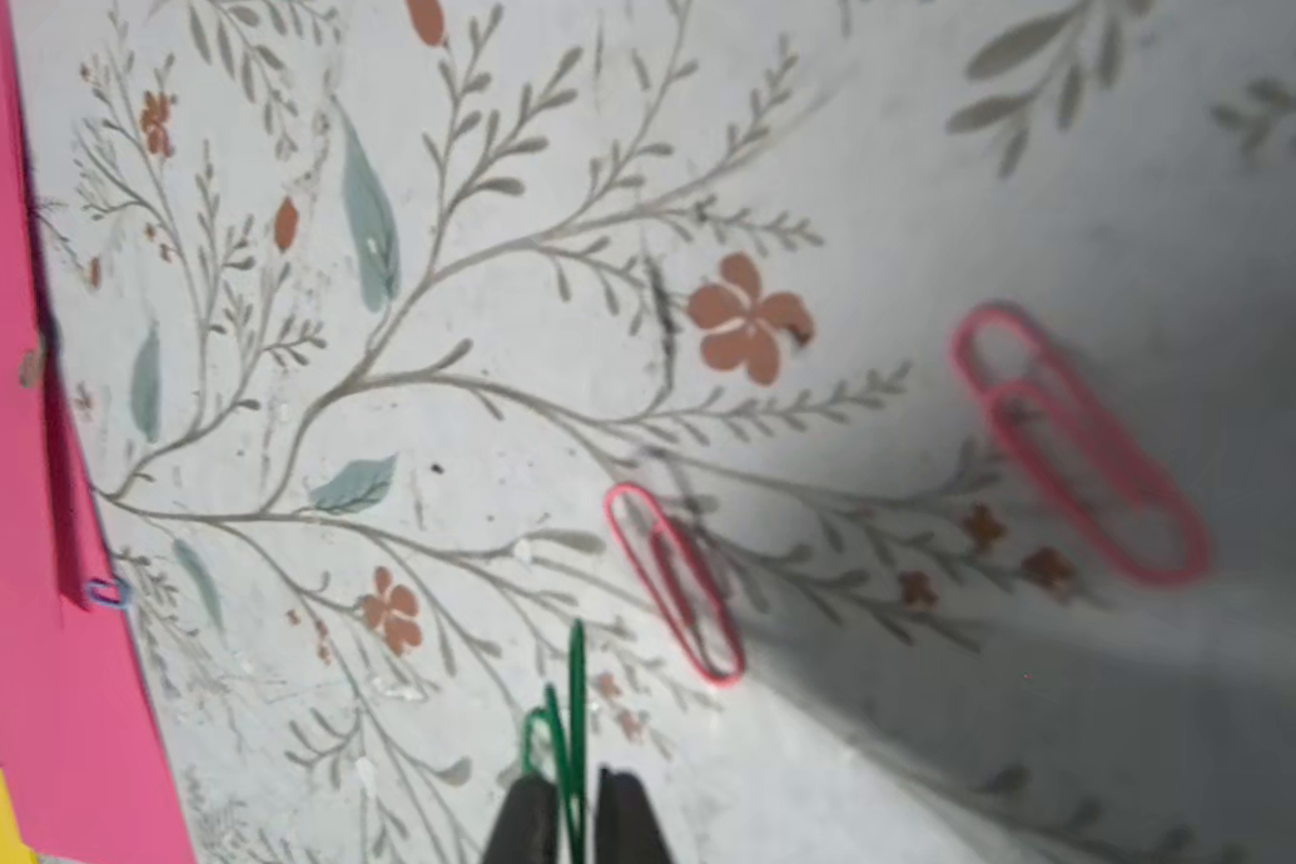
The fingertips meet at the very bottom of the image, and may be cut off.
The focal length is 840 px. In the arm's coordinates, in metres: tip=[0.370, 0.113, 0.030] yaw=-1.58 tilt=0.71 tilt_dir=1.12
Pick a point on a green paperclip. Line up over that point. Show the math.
Green paperclip: pixel (569, 711)
Going straight down, the gripper lands at: (694, 722)
Offset right in the image ~ -0.018 m
Offset up in the image ~ -0.003 m
Image right, in the arm's axes = (cos(yaw), sin(yaw)) = (cos(-1.58), sin(-1.58)) = (-0.009, -1.000)
Image up, in the arm's axes = (-sin(yaw), cos(yaw)) = (1.000, -0.009)
Move = offset right * image right + offset up * image up = -0.018 * (-0.009, -1.000) + (-0.003) * (1.000, -0.009) = (-0.003, 0.018) m
Target = tip + move = (0.370, 0.113) + (-0.003, 0.018) = (0.367, 0.131) m
Distance to move = sqrt((-0.003)**2 + 0.018**2) = 0.018 m
Lined up already (within 0.02 m)? 0.018 < 0.02, so yes
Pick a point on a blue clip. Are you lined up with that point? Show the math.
Blue clip: pixel (105, 590)
Going straight down, the gripper lands at: (694, 722)
Offset right in the image ~ -0.187 m
Offset up in the image ~ -0.039 m (measured in the arm's xy plane; from this camera angle, the point appears above the landing spot)
Image right, in the arm's axes = (cos(yaw), sin(yaw)) = (cos(-1.58), sin(-1.58)) = (-0.009, -1.000)
Image up, in the arm's axes = (-sin(yaw), cos(yaw)) = (1.000, -0.009)
Move = offset right * image right + offset up * image up = -0.187 * (-0.009, -1.000) + (-0.039) * (1.000, -0.009) = (-0.037, 0.187) m
Target = tip + move = (0.370, 0.113) + (-0.037, 0.187) = (0.333, 0.300) m
Distance to move = sqrt((-0.037)**2 + 0.187**2) = 0.191 m
Lined up (within 0.02 m)? 0.191 >= 0.02, so no
